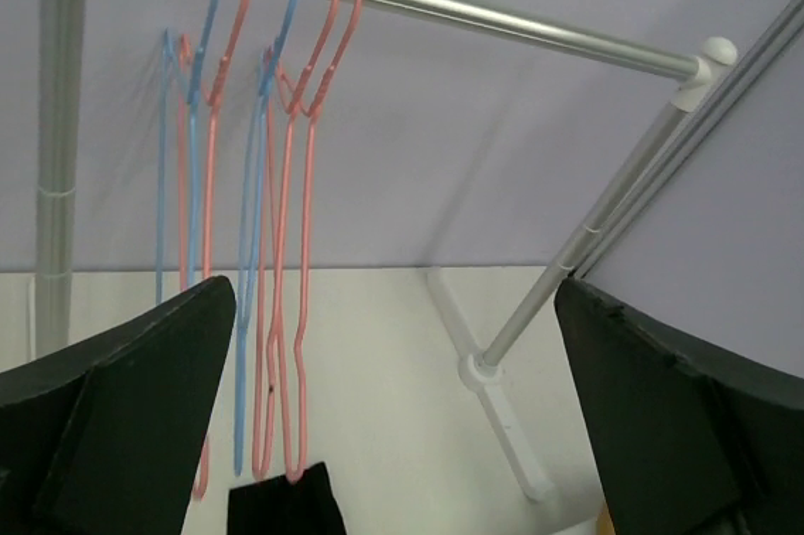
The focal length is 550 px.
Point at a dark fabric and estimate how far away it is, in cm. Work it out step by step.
Location: (278, 518)
Endpoints: (228, 508), (339, 508)
Apparent size = 339 − 228 = 111 px
Actual size ≈ 11.3 cm
Distance = focal length × actual size / apparent size = 550 × 11.3 / 111 = 56.0 cm
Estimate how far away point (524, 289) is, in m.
0.992
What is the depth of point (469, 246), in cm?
93.9
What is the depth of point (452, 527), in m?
0.633
